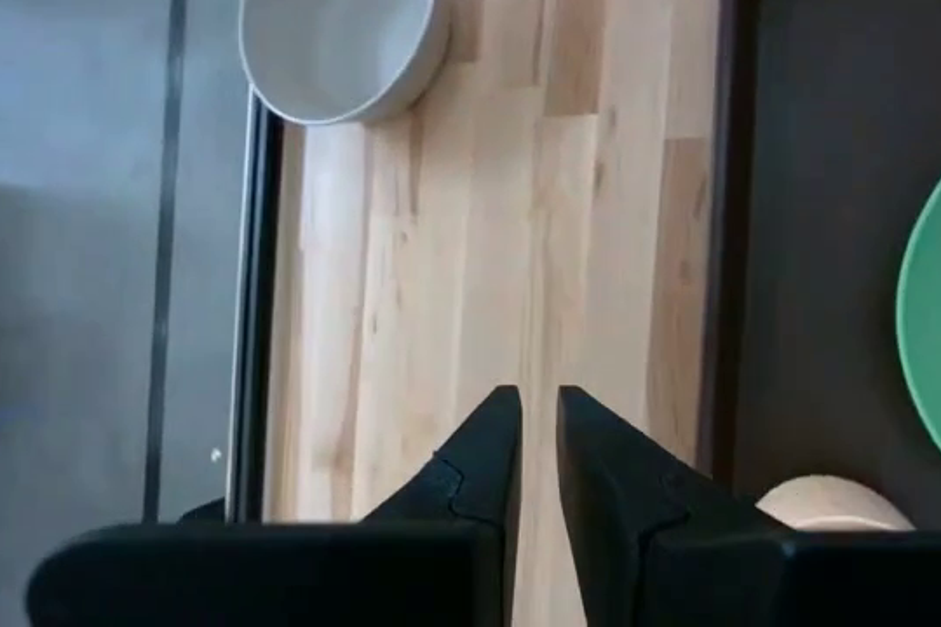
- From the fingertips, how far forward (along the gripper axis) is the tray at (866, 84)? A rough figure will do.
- 25 centimetres
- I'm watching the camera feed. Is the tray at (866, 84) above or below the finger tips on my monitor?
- Above
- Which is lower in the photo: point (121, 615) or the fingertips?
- Point (121, 615)
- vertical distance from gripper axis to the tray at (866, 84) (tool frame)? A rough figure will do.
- 7 centimetres up
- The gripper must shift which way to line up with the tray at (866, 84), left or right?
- Right
